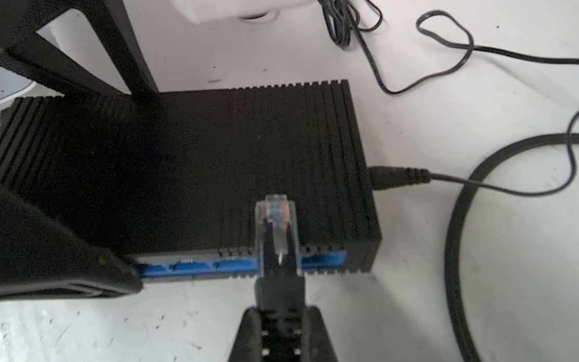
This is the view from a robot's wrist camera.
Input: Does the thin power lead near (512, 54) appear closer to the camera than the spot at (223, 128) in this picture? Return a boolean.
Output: False
